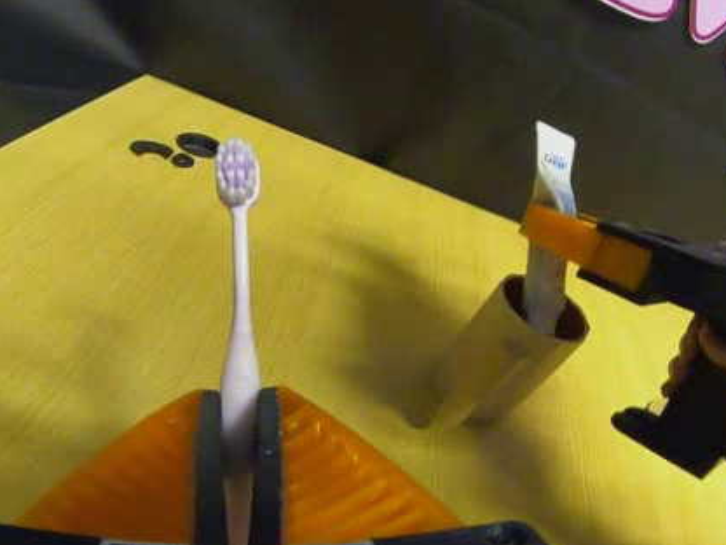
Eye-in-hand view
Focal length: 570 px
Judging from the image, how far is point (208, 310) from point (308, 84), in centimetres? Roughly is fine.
35

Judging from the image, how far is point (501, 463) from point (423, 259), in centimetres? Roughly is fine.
25

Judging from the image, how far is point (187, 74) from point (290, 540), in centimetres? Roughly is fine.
63

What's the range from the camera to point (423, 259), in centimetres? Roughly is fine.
54

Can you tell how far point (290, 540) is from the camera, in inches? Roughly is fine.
3

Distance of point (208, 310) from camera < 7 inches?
Nope.

